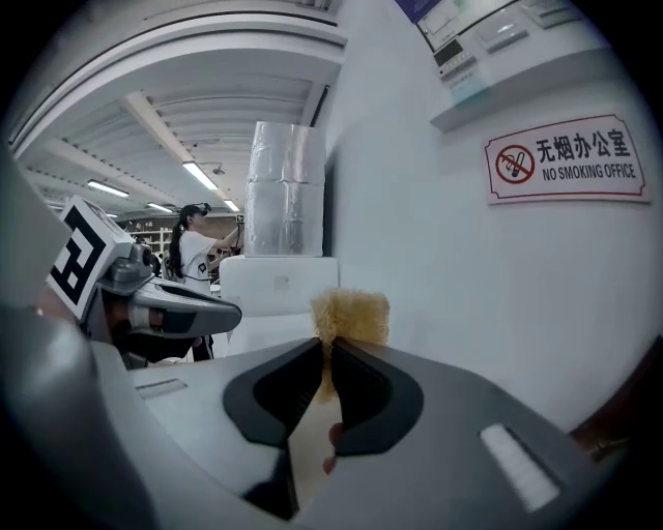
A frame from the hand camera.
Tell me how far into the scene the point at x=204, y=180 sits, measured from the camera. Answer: The camera sees the point at x=204, y=180 at a depth of 224.6 centimetres.
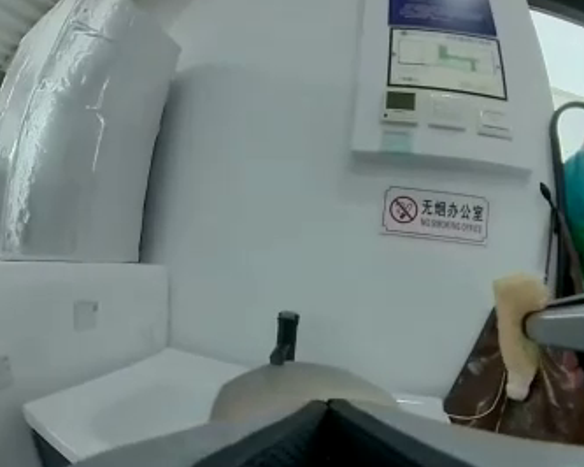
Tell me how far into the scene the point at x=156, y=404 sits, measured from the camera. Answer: The camera sees the point at x=156, y=404 at a depth of 41.2 centimetres.
